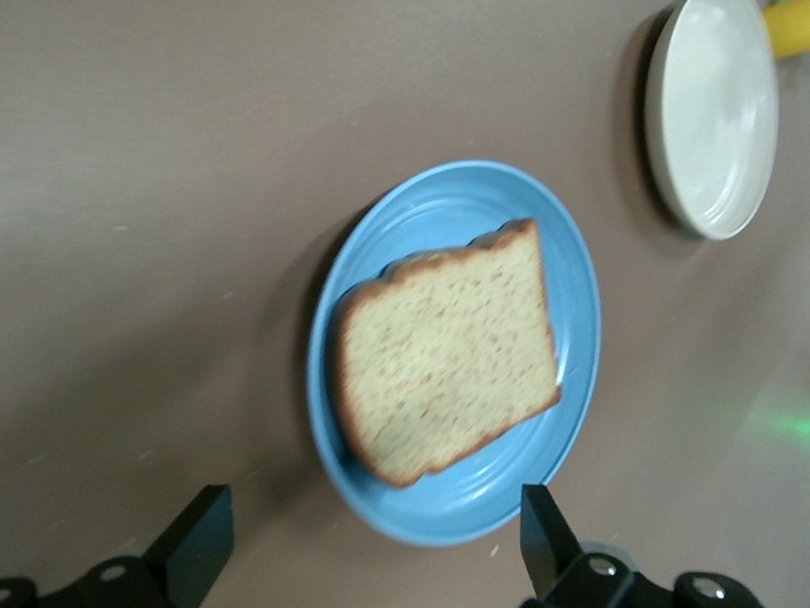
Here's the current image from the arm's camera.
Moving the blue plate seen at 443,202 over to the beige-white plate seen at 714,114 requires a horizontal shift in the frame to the right.
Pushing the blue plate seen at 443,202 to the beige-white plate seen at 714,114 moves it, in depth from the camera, farther
